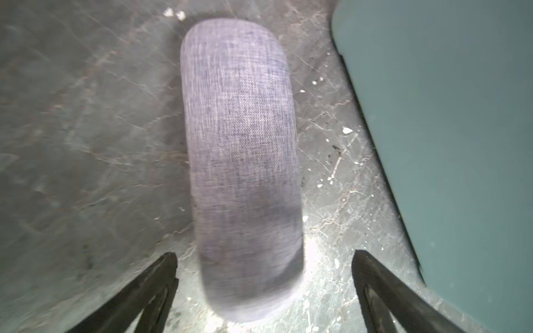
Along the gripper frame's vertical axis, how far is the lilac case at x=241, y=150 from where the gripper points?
It's 5.0 centimeters up in the gripper's frame.
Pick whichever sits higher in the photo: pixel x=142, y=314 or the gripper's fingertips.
The gripper's fingertips are higher in the photo.
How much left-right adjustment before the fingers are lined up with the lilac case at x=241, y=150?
Looks like 1.2 centimeters to the left.
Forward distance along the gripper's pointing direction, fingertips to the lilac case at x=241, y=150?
That'd be 2.1 centimeters.
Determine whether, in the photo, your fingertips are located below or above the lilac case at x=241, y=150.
The fingertips appear below the lilac case at x=241, y=150 in the photo.
